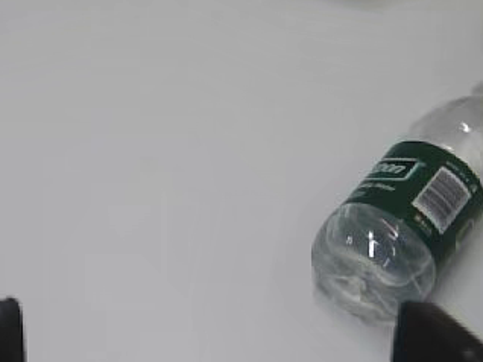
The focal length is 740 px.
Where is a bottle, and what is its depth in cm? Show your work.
Location: (381, 248)
Endpoints: (385, 157), (475, 222)
Size in the image = √((475 − 385)² + (222 − 157)²) = 111 px
True size ≈ 5.4 cm
Depth = focal length × true size / size in the image = 740 × 5.4 / 111 = 36.0 cm
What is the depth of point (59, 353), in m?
0.372
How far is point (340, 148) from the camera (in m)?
0.457
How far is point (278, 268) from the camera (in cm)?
40.1
